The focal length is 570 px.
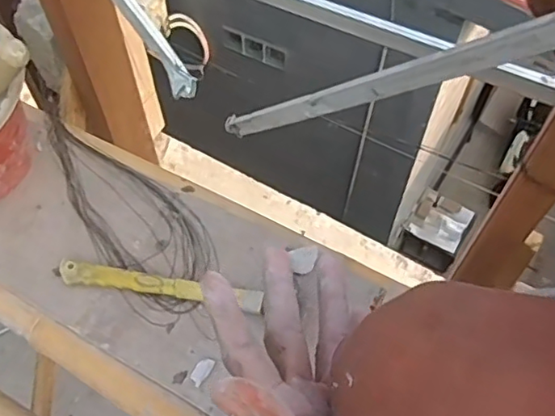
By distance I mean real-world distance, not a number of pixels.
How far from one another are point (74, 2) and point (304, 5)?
43.7 centimetres

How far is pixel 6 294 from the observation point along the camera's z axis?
654 mm

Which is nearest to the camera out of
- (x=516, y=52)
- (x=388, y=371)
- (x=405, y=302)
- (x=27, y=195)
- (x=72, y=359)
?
(x=388, y=371)

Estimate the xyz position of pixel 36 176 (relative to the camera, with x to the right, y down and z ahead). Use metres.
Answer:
(-0.318, -0.042, 0.726)

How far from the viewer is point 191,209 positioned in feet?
2.30

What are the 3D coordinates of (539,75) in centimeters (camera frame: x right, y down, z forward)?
(31.9, -16.2, 73.8)

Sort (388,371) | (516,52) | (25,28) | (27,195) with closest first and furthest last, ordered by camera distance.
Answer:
(388,371) → (516,52) → (27,195) → (25,28)

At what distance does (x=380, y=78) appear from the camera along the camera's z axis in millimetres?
688

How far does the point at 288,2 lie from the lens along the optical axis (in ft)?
2.80

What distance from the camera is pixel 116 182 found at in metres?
0.73

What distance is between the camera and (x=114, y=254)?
0.67m

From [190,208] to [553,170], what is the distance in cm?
41.4

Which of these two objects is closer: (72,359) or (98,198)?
(72,359)

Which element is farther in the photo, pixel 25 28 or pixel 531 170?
pixel 25 28

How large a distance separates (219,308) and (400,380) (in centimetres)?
11.0

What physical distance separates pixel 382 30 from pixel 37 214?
0.53 m

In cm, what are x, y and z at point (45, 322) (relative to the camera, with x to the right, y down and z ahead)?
(-27.2, 13.5, 64.2)

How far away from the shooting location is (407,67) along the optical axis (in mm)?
653

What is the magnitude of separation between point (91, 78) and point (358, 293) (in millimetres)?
757

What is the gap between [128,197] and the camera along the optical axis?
28.20 inches

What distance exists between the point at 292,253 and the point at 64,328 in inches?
10.99

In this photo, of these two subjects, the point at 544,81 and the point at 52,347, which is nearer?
the point at 52,347

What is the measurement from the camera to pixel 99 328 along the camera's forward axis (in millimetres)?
631
